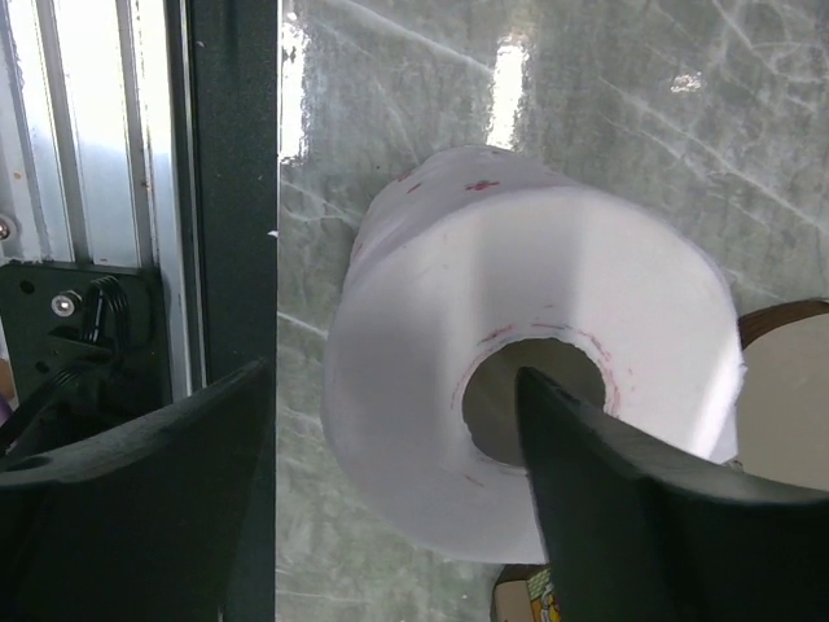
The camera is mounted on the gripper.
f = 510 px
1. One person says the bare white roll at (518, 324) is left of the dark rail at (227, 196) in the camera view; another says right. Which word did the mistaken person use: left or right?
left
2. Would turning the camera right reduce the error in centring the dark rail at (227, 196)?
no
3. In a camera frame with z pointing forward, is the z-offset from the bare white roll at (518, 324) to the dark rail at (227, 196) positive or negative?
positive
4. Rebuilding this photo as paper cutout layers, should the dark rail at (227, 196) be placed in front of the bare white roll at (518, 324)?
no
